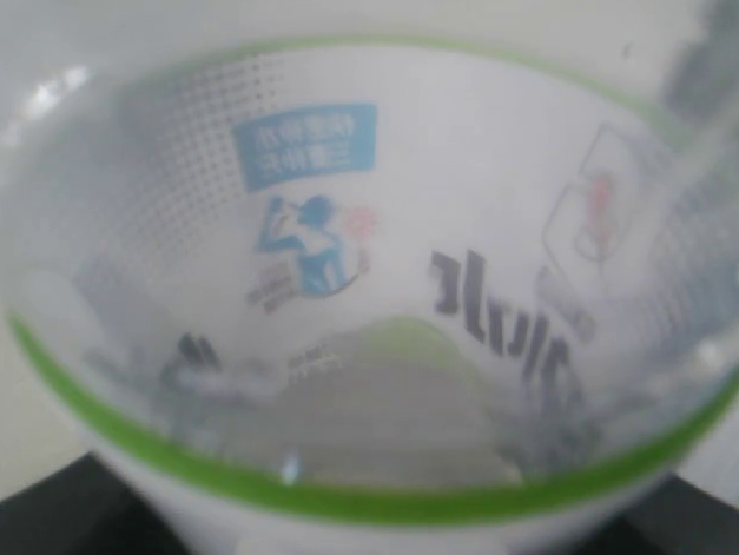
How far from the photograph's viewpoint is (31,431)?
0.709 ft

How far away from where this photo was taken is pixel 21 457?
0.21m

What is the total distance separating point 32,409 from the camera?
0.22 metres

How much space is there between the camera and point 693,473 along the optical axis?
20.3cm

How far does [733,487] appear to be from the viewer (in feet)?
0.65
